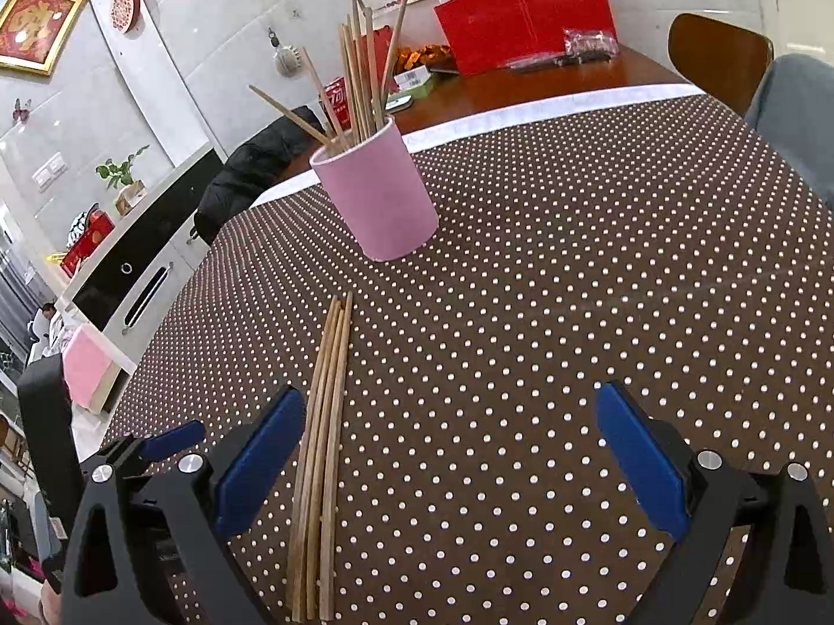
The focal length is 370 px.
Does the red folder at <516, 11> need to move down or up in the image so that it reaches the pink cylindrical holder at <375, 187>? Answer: down
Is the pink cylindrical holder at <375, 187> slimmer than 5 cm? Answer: no
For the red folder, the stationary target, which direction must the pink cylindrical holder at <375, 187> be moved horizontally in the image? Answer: right
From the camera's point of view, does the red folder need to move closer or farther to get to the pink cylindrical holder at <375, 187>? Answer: closer
